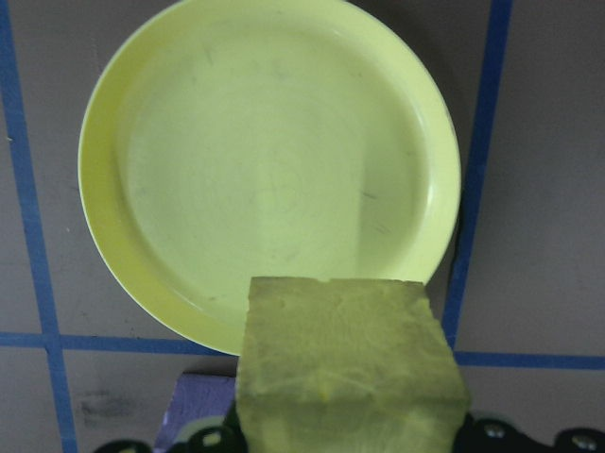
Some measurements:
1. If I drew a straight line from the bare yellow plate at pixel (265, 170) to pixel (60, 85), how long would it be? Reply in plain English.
About 10.8 cm, straight-line.
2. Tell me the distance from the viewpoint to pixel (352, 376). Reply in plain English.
11.7 cm, roughly.
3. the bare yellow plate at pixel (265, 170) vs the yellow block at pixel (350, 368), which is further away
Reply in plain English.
The bare yellow plate, it's more distant.
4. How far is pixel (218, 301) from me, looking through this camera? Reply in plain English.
That's 24.8 cm.
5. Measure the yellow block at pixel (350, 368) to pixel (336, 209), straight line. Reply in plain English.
About 12.2 cm.
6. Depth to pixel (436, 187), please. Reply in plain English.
Maybe 22.0 cm.
